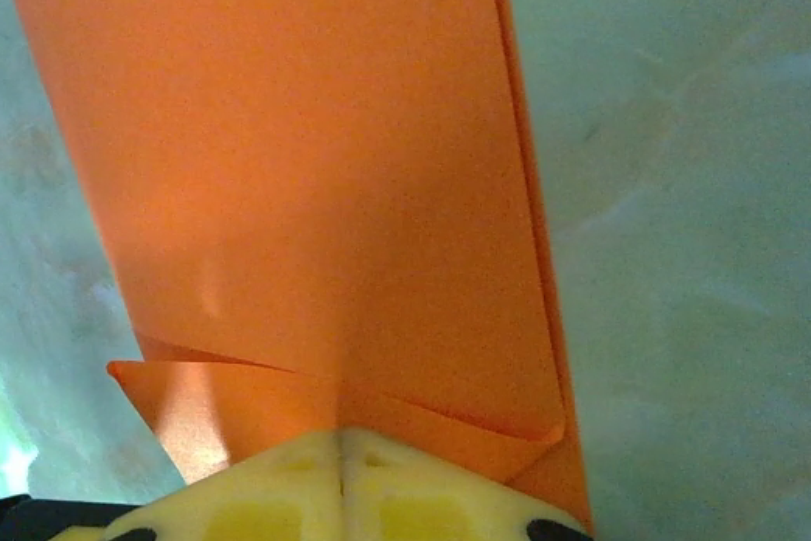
Query: If the hand keeps moving straight where it points, how far until the fingertips are level with the orange paper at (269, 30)?
Result: Close to 9 mm.
Query: In the wrist camera, up or down from the end effector centerline, how far is the orange paper?
Result: Nudge it 62 mm up.
